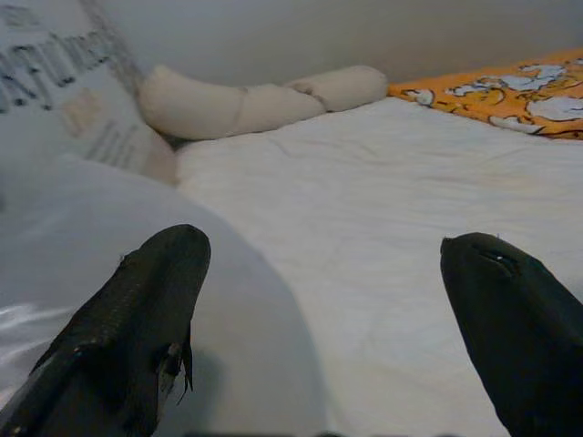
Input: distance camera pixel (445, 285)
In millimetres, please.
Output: 99 millimetres.
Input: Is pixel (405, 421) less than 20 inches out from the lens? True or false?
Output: True.
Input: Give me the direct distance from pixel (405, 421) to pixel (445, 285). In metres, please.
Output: 0.240 metres.
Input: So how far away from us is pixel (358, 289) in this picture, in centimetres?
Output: 43.5 centimetres.
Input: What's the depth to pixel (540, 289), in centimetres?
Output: 6.9 centimetres.
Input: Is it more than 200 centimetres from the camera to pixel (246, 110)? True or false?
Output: False.
